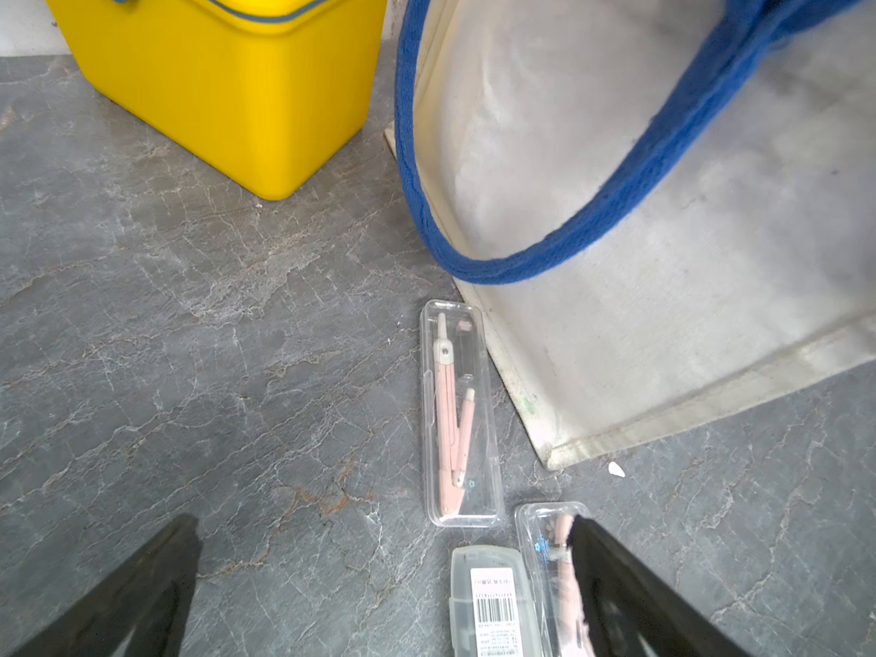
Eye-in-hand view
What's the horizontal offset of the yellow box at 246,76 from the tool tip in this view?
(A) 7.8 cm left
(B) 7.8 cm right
A
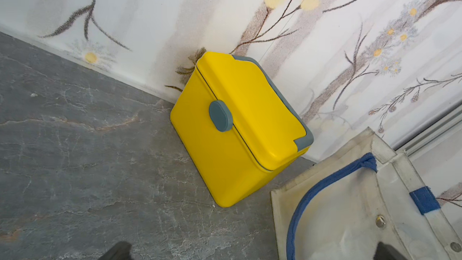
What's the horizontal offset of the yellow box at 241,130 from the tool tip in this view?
1.7 cm left.
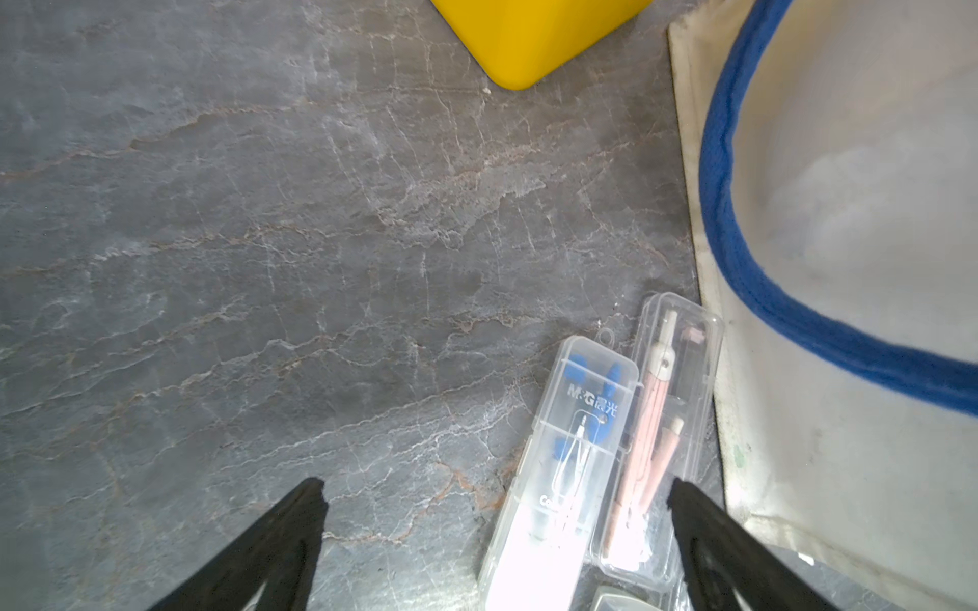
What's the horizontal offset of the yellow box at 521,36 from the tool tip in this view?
1.2 cm right.
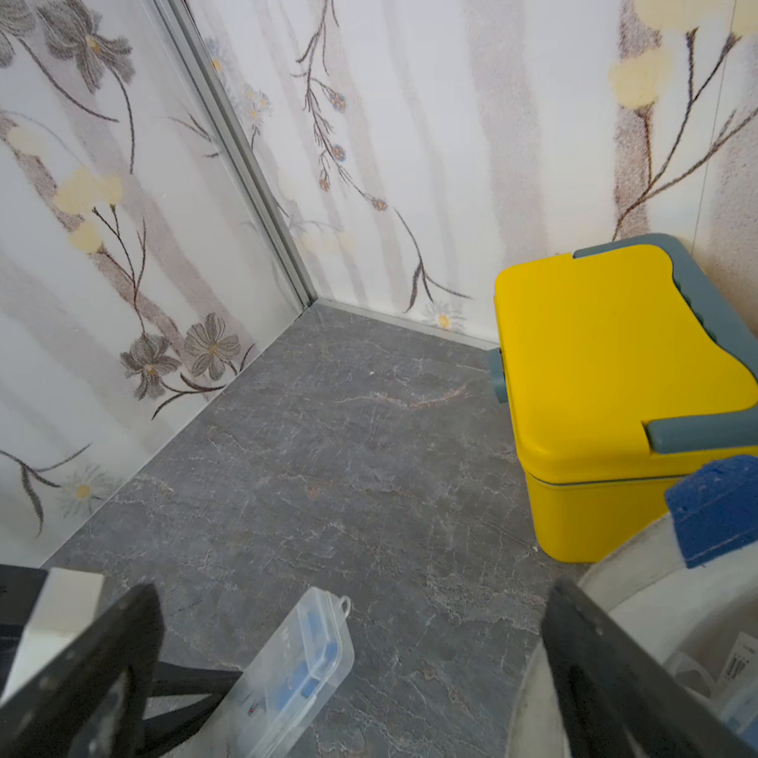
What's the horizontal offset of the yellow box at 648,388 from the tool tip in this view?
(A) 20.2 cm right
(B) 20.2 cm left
A
